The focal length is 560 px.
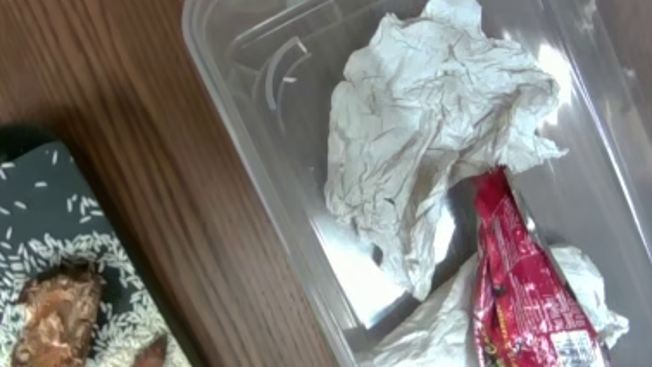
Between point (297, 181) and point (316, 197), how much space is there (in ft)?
0.043

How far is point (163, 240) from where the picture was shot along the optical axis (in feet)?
0.970

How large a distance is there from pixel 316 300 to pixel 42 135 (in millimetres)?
167

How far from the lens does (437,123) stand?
29.0 centimetres

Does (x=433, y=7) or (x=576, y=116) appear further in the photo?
(x=576, y=116)

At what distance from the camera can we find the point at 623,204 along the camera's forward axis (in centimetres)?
32.1

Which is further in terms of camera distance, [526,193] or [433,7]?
[526,193]

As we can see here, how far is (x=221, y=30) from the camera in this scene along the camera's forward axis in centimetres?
22.4

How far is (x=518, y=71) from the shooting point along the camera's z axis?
28.9cm

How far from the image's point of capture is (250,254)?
301 millimetres

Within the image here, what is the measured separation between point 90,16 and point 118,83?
0.036 metres

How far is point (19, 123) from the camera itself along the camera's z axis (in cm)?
28.2

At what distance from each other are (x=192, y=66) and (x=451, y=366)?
202 mm

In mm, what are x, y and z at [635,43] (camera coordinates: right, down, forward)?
(156, -71, 296)

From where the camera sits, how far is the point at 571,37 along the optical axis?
0.308m

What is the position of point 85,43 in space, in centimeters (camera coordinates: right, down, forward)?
(-12.4, -7.2, 28.3)

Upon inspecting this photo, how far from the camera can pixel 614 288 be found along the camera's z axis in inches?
12.76

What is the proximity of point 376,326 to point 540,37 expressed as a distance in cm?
17.8

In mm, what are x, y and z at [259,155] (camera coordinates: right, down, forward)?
(-35, -14, 292)

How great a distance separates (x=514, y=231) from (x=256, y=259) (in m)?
0.132
